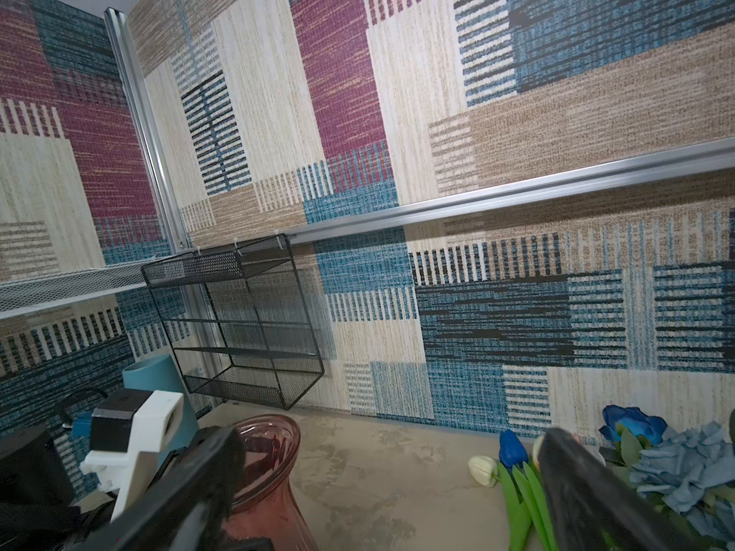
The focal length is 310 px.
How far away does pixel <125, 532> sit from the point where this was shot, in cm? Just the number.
6.3
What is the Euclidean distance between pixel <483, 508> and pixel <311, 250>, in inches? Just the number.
20.3
